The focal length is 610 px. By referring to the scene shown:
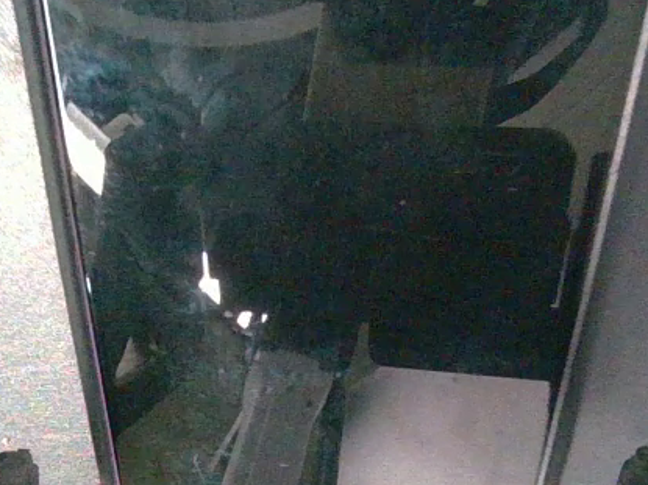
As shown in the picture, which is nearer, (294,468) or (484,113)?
(484,113)

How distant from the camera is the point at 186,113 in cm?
8.5

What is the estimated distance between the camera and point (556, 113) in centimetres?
8.2

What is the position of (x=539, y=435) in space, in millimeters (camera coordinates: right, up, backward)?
(37, -33, -104)

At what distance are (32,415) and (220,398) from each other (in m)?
0.04

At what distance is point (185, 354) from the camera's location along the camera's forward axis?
0.333 feet

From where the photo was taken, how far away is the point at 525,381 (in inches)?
3.89

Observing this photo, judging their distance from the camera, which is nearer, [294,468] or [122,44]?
[122,44]

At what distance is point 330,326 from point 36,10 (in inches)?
2.42

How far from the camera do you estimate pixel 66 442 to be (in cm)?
11.4

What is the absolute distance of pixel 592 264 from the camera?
0.09m

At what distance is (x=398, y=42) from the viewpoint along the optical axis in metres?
0.08

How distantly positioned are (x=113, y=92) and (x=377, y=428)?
0.225ft

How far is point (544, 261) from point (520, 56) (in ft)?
0.10

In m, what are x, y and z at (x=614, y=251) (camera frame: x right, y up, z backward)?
(0.043, -0.001, -0.090)

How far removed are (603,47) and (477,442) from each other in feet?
0.22

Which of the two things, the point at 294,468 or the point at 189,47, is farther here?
the point at 294,468

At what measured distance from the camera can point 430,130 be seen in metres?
0.08

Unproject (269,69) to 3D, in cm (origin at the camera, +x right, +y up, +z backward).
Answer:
(-0.7, 2.3, -8.2)

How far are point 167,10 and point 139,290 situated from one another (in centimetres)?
4.3

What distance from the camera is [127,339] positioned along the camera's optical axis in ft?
0.33
